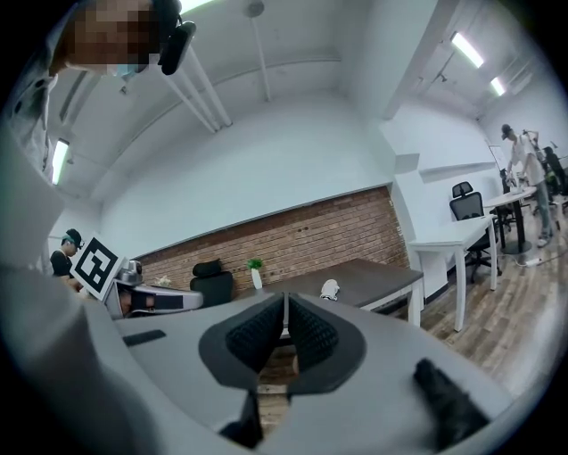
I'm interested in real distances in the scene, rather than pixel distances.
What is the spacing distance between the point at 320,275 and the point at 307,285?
0.730 feet

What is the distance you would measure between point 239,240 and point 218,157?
1.056 metres

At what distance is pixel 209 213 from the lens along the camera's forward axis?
1.371 metres

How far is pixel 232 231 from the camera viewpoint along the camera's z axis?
1464 millimetres

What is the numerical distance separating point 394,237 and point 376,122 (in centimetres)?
134.3

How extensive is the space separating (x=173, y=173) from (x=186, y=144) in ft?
1.577

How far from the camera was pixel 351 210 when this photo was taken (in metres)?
1.377

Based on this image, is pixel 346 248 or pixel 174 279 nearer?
pixel 346 248

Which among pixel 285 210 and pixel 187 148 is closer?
pixel 285 210

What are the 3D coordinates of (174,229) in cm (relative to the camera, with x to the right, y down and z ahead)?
(-135.5, 2.8, 140.2)

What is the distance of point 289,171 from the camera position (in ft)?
4.439

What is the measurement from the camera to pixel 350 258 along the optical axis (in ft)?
4.313

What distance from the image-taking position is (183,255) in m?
1.487

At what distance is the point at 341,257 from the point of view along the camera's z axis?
1326 millimetres

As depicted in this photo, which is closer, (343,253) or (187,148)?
(343,253)

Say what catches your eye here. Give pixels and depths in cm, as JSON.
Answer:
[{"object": "umbrella", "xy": [330, 289], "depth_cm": 65.1}]

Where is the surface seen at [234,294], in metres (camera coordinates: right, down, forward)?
(-0.548, 0.752, 1.369)

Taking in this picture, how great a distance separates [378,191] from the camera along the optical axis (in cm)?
137.7
